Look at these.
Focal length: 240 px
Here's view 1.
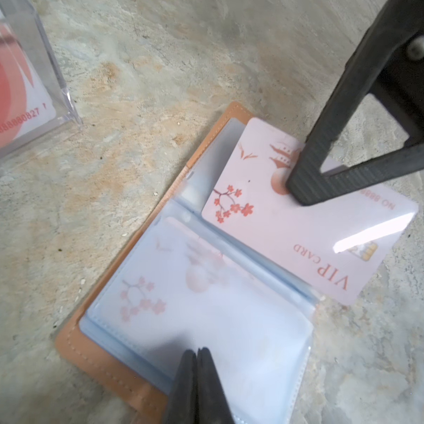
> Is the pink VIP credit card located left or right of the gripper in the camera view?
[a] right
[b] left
[a] right
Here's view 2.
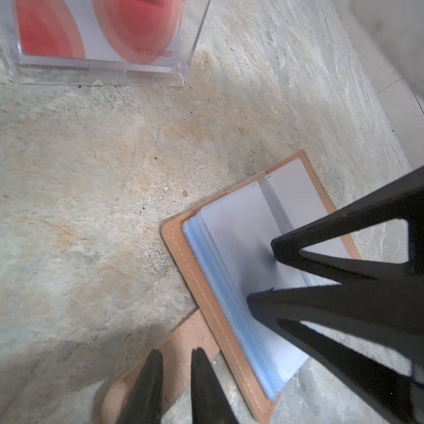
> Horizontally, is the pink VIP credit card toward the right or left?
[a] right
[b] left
[b] left
